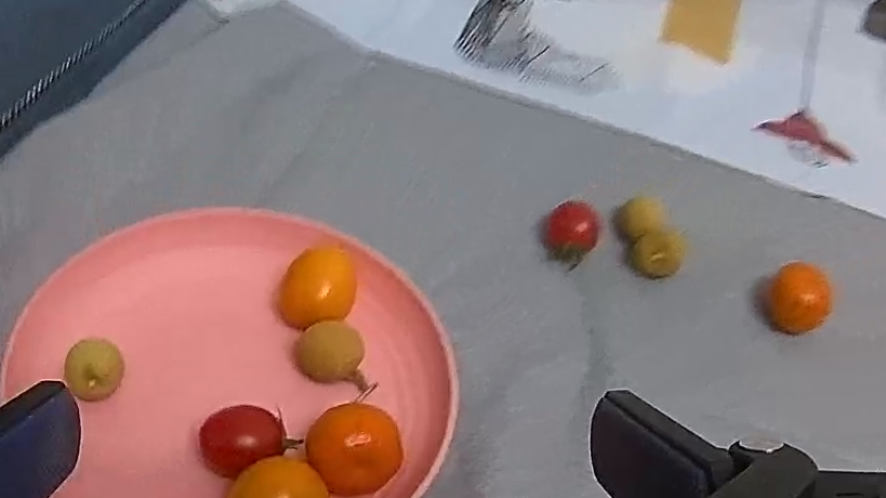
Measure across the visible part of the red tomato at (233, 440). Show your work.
Real span: about 3.5 cm
Edges: (202, 457), (279, 417)
Span in the image = sqrt((279 - 202)^2 + (457 - 417)^2) = 87 px
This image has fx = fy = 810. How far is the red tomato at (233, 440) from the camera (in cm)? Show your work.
Depth = focal length * real span / span in the image = 810 * 3.5 / 87 = 32.6 cm
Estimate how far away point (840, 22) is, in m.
0.559
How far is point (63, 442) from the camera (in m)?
0.125
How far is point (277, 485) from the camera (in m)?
0.287
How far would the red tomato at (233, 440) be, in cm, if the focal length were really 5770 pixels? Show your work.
Depth = focal length * real span / span in the image = 5770 * 3.5 / 87 = 232.1 cm
